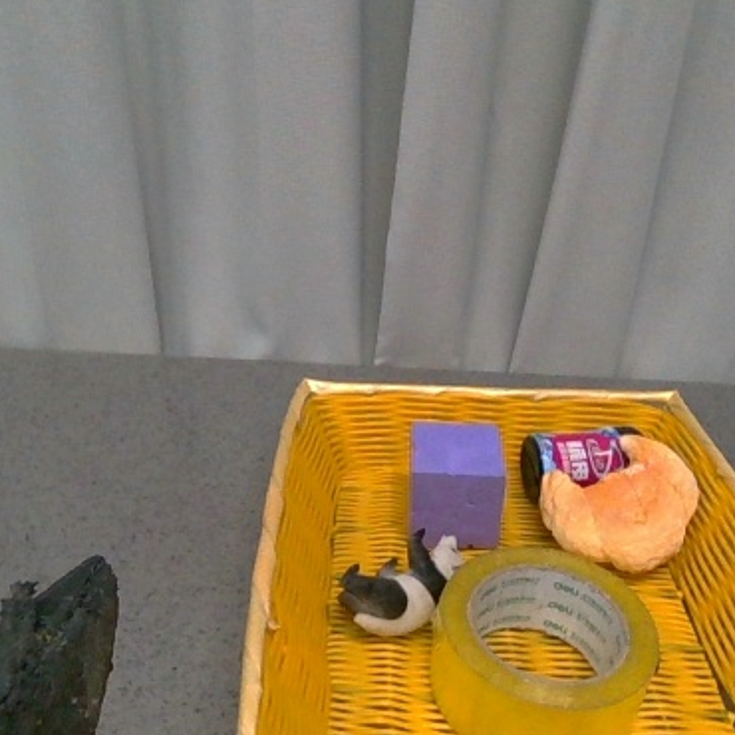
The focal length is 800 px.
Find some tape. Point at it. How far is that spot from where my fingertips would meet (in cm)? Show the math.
Where the fingertips would meet: pixel (446, 585), depth ≈ 10.2 cm
Tape: pixel (533, 722), depth ≈ 36.0 cm
Forward = object depth − fingertip depth = 36.0 − 10.2 = 25.8 cm
Right of the fingertips ≈ 6.6 cm
Down from the fingertips ≈ 11.0 cm
Total distance = √(forward² + right² + down²) = √(25.8² + 6.6² + 11.0²) = 28.8 cm
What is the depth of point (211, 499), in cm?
55.4
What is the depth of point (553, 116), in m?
0.616
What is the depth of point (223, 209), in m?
0.666
